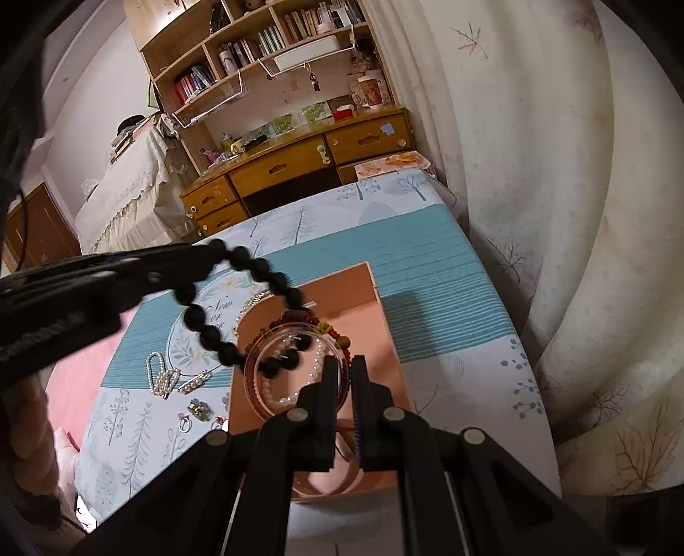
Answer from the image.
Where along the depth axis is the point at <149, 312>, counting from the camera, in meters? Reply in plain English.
In this image, the depth of the point at <149, 312> is roughly 0.44 meters.
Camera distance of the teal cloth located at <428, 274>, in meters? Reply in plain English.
In camera coordinates, the teal cloth located at <428, 274> has a depth of 0.26 meters.
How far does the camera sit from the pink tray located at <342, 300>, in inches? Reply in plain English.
The distance from the camera to the pink tray located at <342, 300> is 10 inches.
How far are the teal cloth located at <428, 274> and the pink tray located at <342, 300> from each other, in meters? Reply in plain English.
As the crow flies, the teal cloth located at <428, 274> to the pink tray located at <342, 300> is 0.09 meters.
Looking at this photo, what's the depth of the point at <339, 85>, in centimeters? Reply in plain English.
The distance between the lens and the point at <339, 85> is 111 centimeters.
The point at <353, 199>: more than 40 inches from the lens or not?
Nope
